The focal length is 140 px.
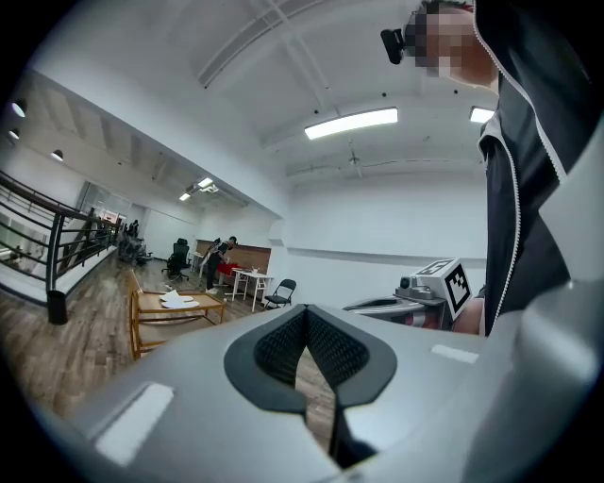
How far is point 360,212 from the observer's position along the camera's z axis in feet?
8.614

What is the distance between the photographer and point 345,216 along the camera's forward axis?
2.747m

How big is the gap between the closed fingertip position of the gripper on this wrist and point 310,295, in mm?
2898

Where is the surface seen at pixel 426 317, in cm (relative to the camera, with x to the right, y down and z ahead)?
(17.0, 11.2, 14.4)

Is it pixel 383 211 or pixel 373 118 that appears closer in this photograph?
pixel 373 118

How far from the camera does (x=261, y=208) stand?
9.623ft

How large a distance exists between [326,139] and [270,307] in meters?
3.622

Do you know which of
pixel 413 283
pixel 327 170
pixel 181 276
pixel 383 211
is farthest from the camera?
pixel 181 276

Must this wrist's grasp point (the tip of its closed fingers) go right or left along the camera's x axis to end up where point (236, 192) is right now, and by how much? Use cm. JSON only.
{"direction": "left", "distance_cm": 120.9}

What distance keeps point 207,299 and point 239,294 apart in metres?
2.981

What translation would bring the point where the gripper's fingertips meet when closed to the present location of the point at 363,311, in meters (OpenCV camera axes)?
(0.073, 0.047, 0.059)

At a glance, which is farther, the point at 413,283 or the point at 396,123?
the point at 396,123

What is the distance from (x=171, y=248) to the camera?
4682mm

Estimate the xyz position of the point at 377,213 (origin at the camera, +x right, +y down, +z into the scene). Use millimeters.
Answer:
(1375, -442, 2466)

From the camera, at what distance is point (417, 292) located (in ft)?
0.583

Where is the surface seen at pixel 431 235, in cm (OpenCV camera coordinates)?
(217.0, -3.1, 192.2)

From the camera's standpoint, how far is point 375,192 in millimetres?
2567

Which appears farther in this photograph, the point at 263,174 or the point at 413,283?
the point at 263,174

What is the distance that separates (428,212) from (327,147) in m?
2.229

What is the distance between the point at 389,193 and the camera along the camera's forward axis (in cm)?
242.8

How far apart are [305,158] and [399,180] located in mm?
1997

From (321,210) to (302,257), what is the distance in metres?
1.090

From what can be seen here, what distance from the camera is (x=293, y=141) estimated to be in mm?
2351

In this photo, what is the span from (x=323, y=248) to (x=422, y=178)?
7.969 feet

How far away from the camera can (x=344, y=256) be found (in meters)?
2.659

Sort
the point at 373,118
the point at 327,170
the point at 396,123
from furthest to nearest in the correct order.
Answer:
the point at 327,170, the point at 396,123, the point at 373,118

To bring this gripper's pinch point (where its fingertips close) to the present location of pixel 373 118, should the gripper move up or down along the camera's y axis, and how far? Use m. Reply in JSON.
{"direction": "up", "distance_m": 1.471}
